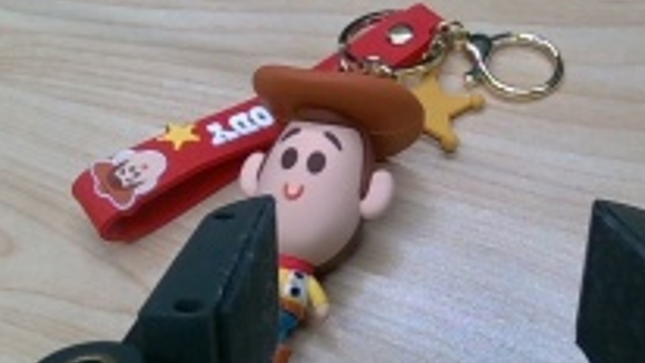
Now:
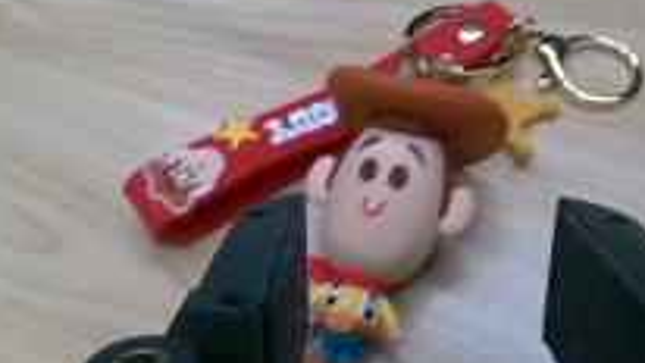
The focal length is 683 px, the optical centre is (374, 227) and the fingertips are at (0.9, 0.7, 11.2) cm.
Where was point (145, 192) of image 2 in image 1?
[91, 191]
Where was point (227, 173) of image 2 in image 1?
[169, 171]
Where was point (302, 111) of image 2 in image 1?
[242, 114]
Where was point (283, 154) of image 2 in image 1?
[222, 154]
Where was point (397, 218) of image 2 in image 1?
[317, 201]
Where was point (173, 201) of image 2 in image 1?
[118, 199]
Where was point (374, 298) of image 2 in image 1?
[300, 277]
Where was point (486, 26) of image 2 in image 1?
[415, 28]
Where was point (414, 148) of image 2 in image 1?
[331, 136]
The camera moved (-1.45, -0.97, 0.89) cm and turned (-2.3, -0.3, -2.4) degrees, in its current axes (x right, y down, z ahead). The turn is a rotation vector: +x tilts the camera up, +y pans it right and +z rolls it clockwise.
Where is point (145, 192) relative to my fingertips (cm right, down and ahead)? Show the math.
Match in image 1: (91, 191)
Lens distortion: small
Without the rotation = (91, 191) rotated by (2.3, 0.3, 2.4) degrees = (97, 152)
Disparity in x = 97 − 145 = -48 px
Pixels from centre = 97 − 374 = -277 px
Depth = (focal length × move right − pixels from centre × move ahead) ÷ disparity = (683 × (-1.45) − (-277) × 0.89) ÷ (-48) = (-990.35 − (-246.53)) ÷ (-48) = -743.82 ÷ (-48) = 15.5 cm
Right of the camera = (x − centre x) × depth ÷ focal length = (145 − 374) × 15.5 ÷ 683 = -5.2 cm
Down from the camera = (y − centre y) × depth ÷ focal length = (192 − 227) × 15.5 ÷ 683 = -0.8 cm
From the fingertips = (right, down, depth) − fingertips = (-5.2, -0.8, 15.5) − (0.9, 0.7, 11.2) = (-6.1, -1.5, 4.3) cm
Between the fingers? no
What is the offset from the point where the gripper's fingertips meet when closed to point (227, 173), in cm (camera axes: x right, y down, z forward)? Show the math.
Match in image 1: (169, 171)
Lens distortion: small
Without the rotation = (169, 171) rotated by (2.3, 0.3, 2.4) degrees = (175, 135)
Disparity in x = 175 − 227 = -52 px
Pixels from centre = 175 − 374 = -199 px
Depth = (focal length × move right − pixels from centre × move ahead) ÷ disparity = (683 × (-1.45) − (-199) × 0.89) ÷ (-52) = (-990.35 − (-177.11)) ÷ (-52) = -813.24 ÷ (-52) = 15.6 cm
Right of the camera = (x − centre x) × depth ÷ focal length = (227 − 374) × 15.6 ÷ 683 = -3.4 cm
Down from the camera = (y − centre y) × depth ÷ focal length = (173 − 227) × 15.6 ÷ 683 = -1.2 cm
From the fingertips = (right, down, depth) − fingertips = (-3.4, -1.2, 15.6) − (0.9, 0.7, 11.2) = (-4.3, -1.9, 4.4) cm
Between the fingers? no
